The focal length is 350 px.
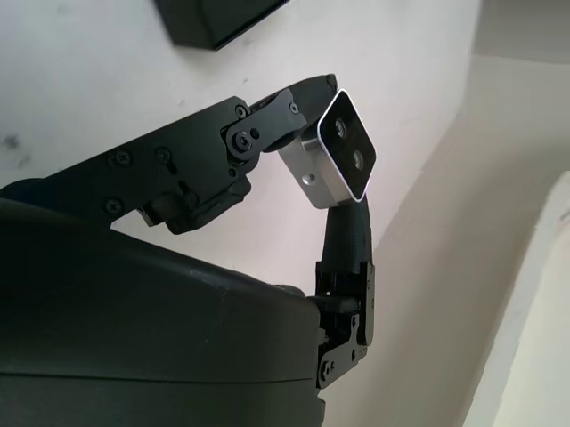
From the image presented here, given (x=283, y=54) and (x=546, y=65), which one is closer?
(x=283, y=54)

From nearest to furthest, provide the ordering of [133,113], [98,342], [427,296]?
[98,342], [133,113], [427,296]

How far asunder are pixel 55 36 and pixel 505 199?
675mm

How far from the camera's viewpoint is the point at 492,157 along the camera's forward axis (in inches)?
26.25

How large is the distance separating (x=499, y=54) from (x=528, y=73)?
0.085 metres

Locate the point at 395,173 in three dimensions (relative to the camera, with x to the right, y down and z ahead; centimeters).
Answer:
(17.2, -6.9, 58.2)

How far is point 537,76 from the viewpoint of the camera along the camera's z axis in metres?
0.739

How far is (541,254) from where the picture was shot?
1.444 ft

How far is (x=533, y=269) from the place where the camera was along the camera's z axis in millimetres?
432

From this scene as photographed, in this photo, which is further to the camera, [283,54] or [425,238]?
[425,238]

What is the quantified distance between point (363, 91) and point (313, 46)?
0.116 m

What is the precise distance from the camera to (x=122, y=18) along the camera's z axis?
0.183m

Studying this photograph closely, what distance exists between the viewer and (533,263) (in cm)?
43.6

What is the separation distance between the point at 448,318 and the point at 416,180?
0.259m

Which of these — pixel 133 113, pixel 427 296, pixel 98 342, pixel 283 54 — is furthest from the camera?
pixel 427 296

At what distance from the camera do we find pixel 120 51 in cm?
18.8

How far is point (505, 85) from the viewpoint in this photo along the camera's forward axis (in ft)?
2.429

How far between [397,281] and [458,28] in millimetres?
426

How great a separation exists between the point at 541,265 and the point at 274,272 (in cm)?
33.3

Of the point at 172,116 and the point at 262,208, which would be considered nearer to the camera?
the point at 172,116

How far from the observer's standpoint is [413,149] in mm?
608

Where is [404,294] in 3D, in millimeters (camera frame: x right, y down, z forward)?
(183, 131, 570)

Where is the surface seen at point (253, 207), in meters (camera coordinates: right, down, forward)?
(-0.036, -0.006, 0.328)
